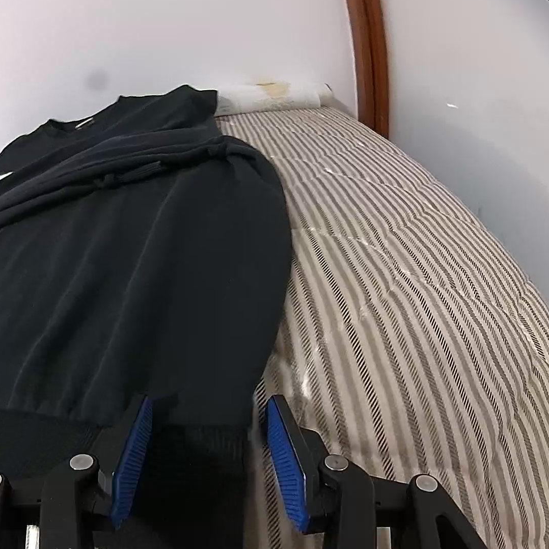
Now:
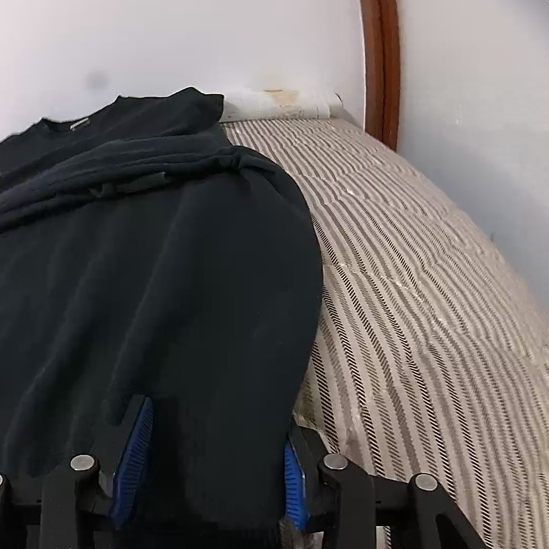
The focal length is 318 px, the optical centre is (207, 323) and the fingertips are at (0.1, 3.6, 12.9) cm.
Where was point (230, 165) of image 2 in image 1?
[218, 153]
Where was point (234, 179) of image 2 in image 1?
[221, 165]
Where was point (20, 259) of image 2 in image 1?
[29, 245]
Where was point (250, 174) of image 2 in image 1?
[235, 160]
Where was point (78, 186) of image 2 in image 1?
[82, 177]
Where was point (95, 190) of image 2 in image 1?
[98, 180]
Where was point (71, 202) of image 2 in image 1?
[75, 192]
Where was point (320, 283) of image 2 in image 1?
[291, 251]
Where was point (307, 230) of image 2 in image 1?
[282, 206]
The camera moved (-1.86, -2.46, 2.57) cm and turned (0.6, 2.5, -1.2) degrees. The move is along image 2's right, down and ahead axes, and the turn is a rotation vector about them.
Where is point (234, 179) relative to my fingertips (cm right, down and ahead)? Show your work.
Same point in image 1: (221, 165)
Lens distortion: significant, but it mostly cancels in the depth
With the camera's turn undone = (221, 165) rotated by (-0.6, -2.5, 1.2) degrees = (210, 169)
Shift in x = 210 - 234 = -24 px
Pixels from centre = 210 - 207 = 3 px
Depth = (focal length * move right - pixels from centre * move ahead) / shift = (318 * (-1.86) - 3 * 2.57) / (-24) = (-591.48 - 7.71) / (-24) = -599.19 / (-24) = 25.0 cm
Right of the camera ≈ 2.3 cm
Down from the camera ≈ -12.3 cm
From the fingertips = (right, down, depth) - fingertips = (2.3, -12.3, 25.0) - (0.1, 3.6, 12.9) = (2.2, -15.9, 12.1) cm
Between the fingers? no
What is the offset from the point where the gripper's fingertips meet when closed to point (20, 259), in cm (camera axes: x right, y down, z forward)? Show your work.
Same point in image 1: (29, 245)
Lens distortion: too large to triangulate
Depth ≈ 22.1 cm
Right of the camera ≈ -15.1 cm
Down from the camera ≈ -5.2 cm
From the fingertips = (right, down, depth) - fingertips = (-15.1, -5.2, 22.1) - (0.1, 3.6, 12.9) = (-15.2, -8.8, 9.2) cm
Between the fingers? no
